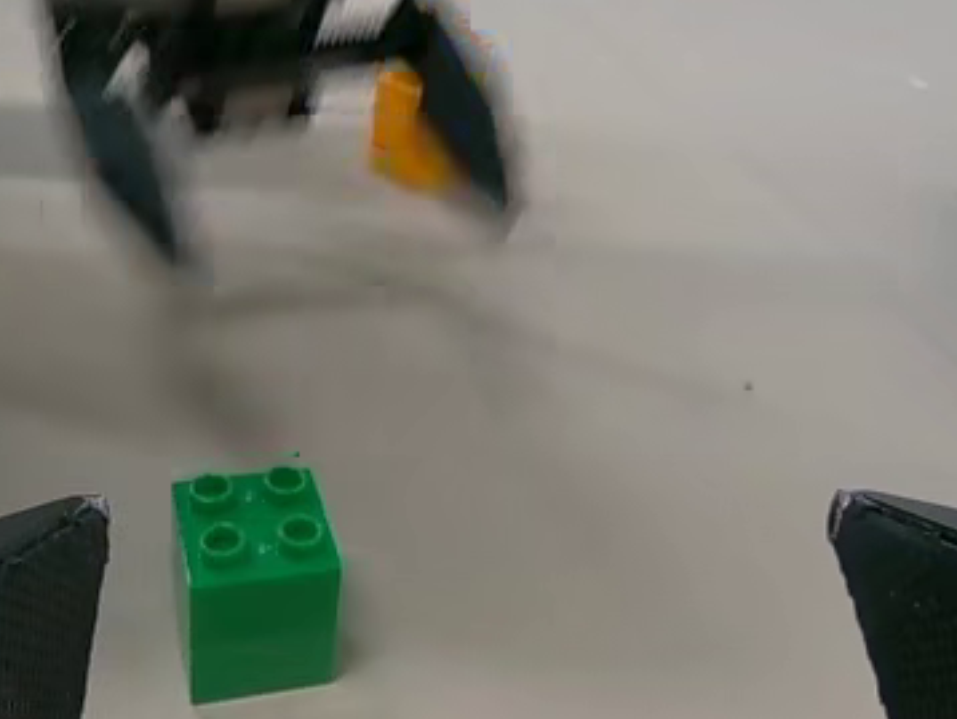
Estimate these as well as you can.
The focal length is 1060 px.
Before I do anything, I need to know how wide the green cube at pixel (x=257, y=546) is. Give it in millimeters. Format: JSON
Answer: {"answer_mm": 31}
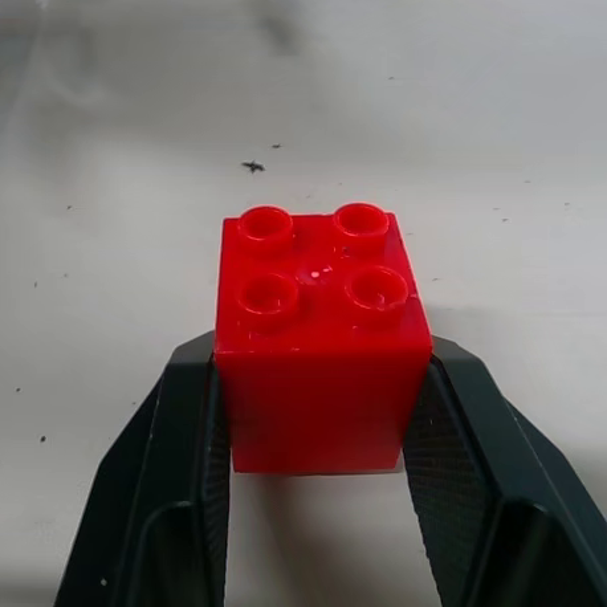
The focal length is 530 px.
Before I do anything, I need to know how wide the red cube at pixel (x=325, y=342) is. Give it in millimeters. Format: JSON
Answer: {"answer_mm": 30}
